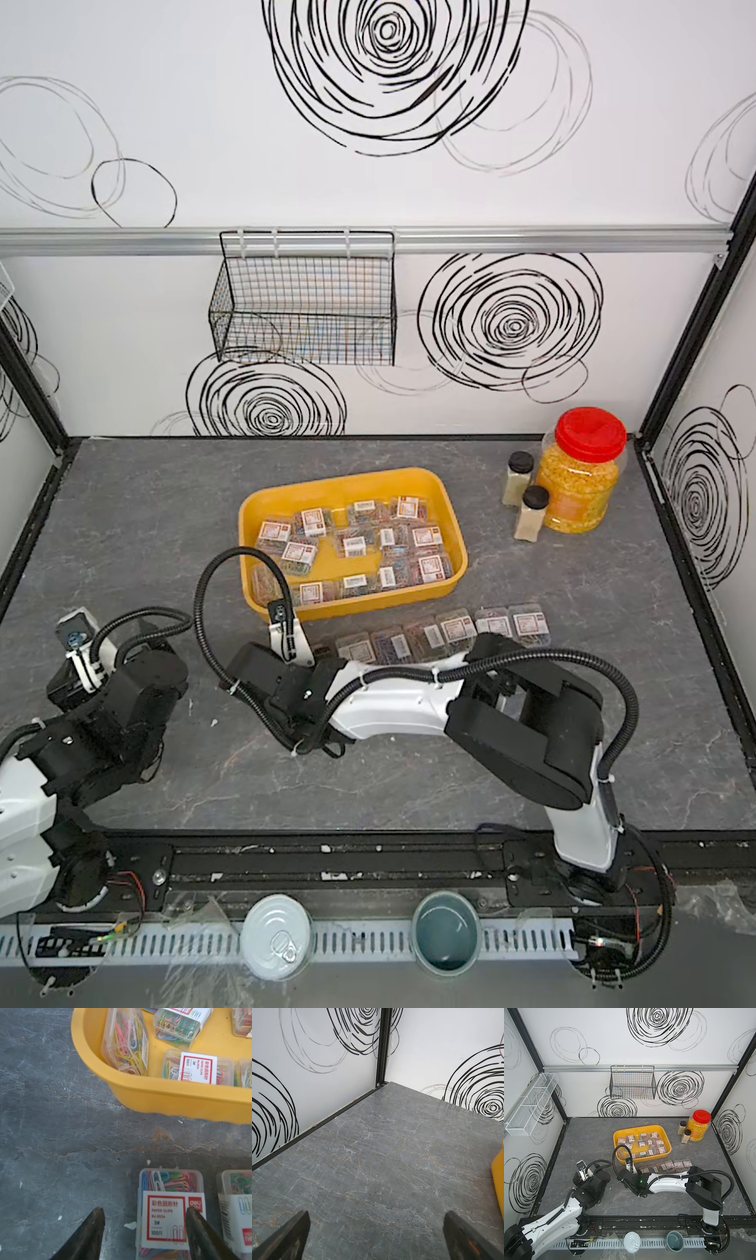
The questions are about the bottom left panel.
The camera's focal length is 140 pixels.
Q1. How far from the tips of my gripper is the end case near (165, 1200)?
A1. 0.02 metres

